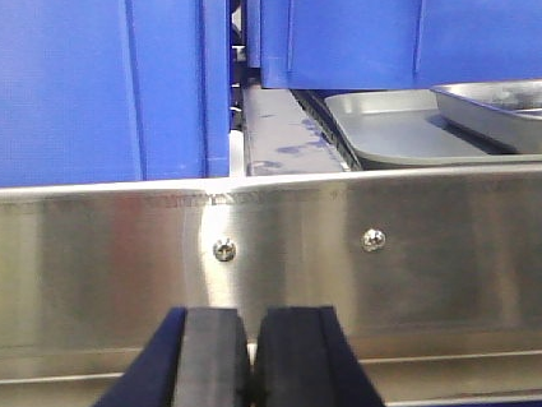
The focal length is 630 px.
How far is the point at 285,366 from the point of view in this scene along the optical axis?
0.306ft

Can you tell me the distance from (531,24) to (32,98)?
41.0 centimetres

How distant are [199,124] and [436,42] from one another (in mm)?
310

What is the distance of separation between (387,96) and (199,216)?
0.340 metres

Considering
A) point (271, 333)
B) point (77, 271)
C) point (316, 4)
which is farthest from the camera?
point (316, 4)

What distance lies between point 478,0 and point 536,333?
32.3 cm

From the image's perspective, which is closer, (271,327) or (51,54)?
(271,327)

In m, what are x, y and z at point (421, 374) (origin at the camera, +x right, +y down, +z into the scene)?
(0.059, 0.067, 0.254)

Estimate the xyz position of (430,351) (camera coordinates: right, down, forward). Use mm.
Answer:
(62, 57, 251)

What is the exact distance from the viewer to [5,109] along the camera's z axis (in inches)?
9.64

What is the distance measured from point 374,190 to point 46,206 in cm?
12.1

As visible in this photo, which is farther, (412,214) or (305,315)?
(412,214)

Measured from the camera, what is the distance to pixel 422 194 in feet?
0.772

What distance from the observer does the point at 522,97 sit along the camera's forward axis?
0.528 metres

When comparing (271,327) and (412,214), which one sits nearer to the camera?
(271,327)

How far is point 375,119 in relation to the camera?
1.668ft

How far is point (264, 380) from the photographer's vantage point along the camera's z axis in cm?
9.1

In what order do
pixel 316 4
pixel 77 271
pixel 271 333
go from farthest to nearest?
pixel 316 4 > pixel 77 271 > pixel 271 333

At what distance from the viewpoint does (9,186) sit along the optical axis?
24.5cm

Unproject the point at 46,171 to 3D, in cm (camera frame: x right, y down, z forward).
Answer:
(-9.3, -1.3, 25.5)

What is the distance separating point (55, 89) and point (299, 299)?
0.127 metres

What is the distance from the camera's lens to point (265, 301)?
0.786ft

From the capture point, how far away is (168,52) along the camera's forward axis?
24.7 centimetres
